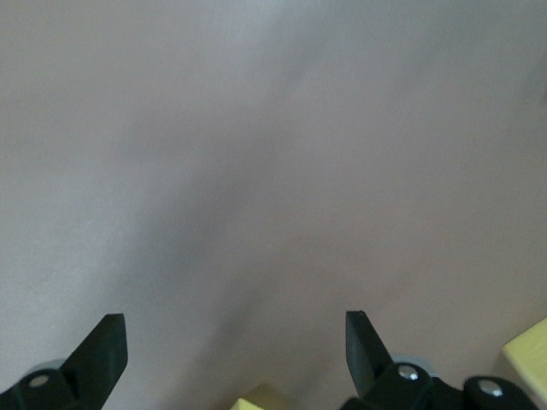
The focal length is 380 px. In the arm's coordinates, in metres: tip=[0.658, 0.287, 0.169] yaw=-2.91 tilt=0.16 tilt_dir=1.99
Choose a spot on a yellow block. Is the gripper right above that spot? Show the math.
Yellow block: at (536, 352)
Going straight down, the gripper lands at: (240, 193)
Error right in the picture ≈ 0.293 m
Error up in the picture ≈ -0.167 m
Picture right, in the arm's axes = (cos(yaw), sin(yaw)) = (cos(-2.91), sin(-2.91)) = (-0.973, -0.230)
Picture up, in the arm's axes = (-sin(yaw), cos(yaw)) = (0.230, -0.973)
Move = error right · picture right + error up · picture up = 0.293 · (-0.973, -0.230) + (-0.167) · (0.230, -0.973) = (-0.323, 0.095) m
Goal = tip + move = (0.658, 0.287) + (-0.323, 0.095) = (0.335, 0.382) m
Length of the move = √((-0.323)² + 0.095²) = 0.337 m
Lined up (within 0.02 m)? 0.337 ≥ 0.02, so no
